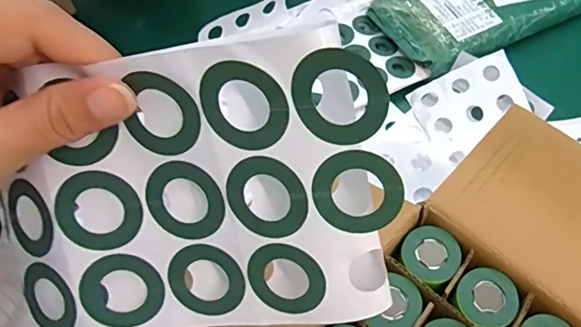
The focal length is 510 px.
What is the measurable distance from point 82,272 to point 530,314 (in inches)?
8.32

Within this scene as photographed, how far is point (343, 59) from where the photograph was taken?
0.15m

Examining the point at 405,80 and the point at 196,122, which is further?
the point at 405,80

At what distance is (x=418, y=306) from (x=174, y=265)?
0.12 m

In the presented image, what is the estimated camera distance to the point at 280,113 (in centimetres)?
17.2

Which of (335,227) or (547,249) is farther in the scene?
(547,249)

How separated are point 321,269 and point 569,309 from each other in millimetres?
143

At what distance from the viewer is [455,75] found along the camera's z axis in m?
0.50

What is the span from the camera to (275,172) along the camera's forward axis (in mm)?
181

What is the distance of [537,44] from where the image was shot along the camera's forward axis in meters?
0.54

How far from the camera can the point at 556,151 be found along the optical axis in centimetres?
28.3

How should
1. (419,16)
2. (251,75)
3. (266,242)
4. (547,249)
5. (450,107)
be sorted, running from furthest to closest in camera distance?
(419,16)
(450,107)
(547,249)
(266,242)
(251,75)

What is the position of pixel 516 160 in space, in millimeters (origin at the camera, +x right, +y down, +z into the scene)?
(134, -2, 284)

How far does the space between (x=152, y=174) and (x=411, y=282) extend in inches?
5.55

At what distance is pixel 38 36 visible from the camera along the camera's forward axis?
178 mm

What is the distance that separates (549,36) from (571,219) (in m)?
0.35

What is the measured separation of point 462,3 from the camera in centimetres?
55.0

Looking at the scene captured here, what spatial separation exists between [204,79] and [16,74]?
0.08m

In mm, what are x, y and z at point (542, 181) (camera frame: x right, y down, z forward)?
(146, 10, 275)

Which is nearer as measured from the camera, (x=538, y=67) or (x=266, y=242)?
(x=266, y=242)

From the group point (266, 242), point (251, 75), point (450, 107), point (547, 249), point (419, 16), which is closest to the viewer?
point (251, 75)

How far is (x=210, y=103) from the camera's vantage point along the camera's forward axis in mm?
179

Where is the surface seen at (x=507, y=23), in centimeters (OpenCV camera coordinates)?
(23.6, -15.2, 53.0)
